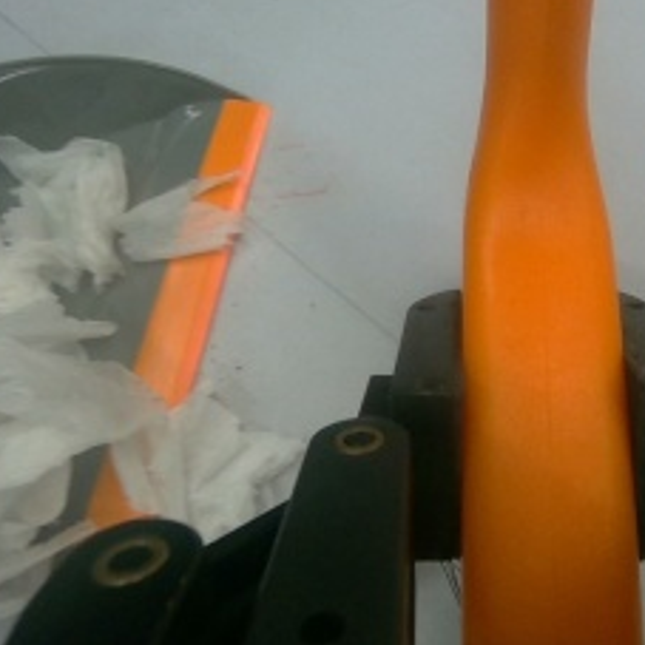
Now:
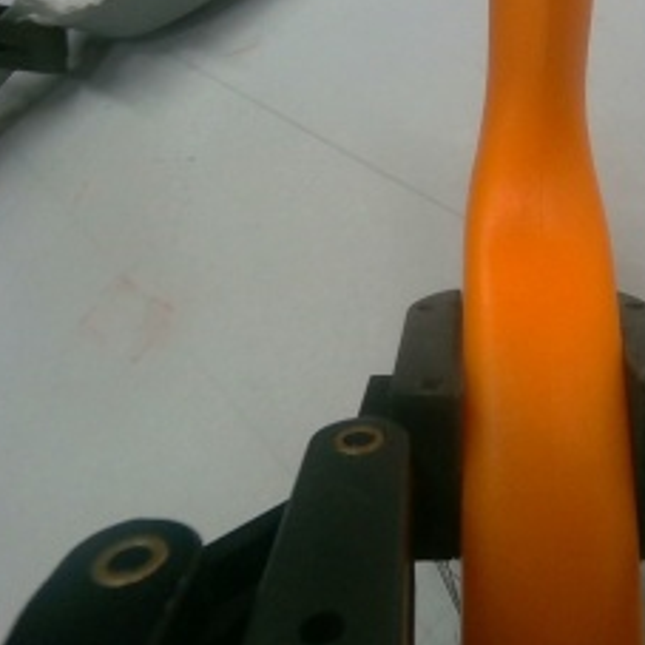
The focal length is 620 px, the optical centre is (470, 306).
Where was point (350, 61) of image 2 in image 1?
hidden
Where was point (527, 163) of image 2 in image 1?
moved
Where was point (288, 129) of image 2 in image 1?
hidden
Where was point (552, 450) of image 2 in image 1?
moved
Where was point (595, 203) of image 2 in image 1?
moved
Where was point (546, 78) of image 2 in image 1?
moved
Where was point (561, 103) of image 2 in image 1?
moved
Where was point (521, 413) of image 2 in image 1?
moved
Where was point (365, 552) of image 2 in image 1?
on the gripper
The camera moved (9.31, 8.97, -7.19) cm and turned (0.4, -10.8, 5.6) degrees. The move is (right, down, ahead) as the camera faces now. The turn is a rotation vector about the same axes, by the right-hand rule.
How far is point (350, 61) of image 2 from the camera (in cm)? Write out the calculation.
In image 1: hidden, so can't triangulate
Depth by eye ≈ 25.4 cm
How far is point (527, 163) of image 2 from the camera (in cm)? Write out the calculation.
In image 1: it moved, so can't triangulate
Depth by eye ≈ 9.7 cm
